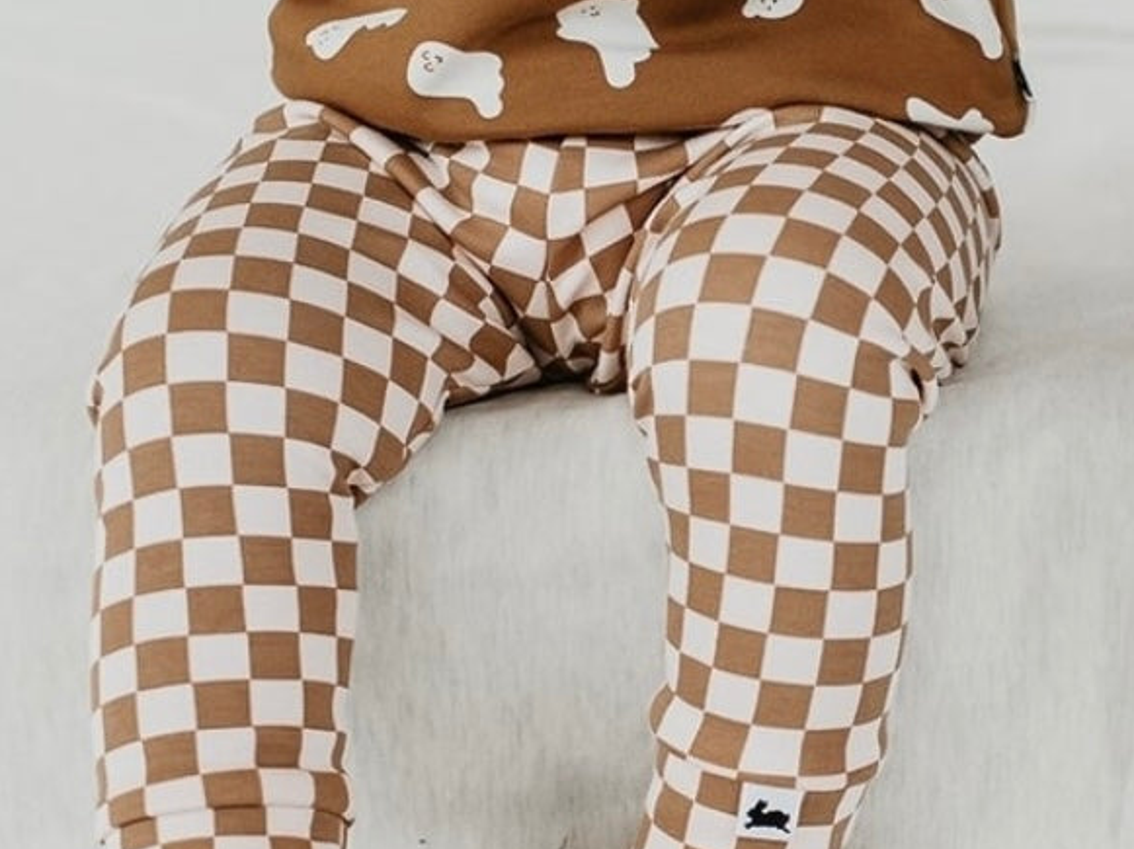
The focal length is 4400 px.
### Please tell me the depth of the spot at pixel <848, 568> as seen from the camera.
approx. 1.065 meters

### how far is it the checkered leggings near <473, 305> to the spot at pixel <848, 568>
approx. 0.143 meters

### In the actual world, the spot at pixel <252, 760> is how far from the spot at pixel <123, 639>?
approx. 0.043 meters

